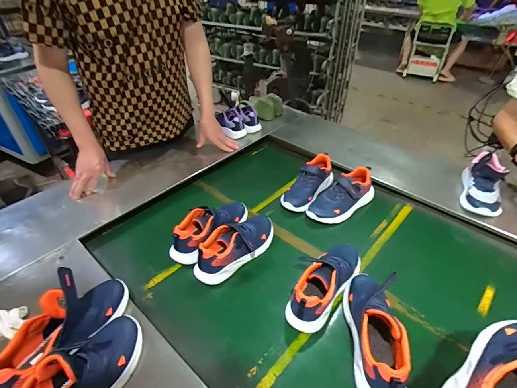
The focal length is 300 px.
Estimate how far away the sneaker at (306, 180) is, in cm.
95.6
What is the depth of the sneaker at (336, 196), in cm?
90.2
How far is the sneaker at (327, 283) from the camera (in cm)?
66.8
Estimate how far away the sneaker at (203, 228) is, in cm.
82.1
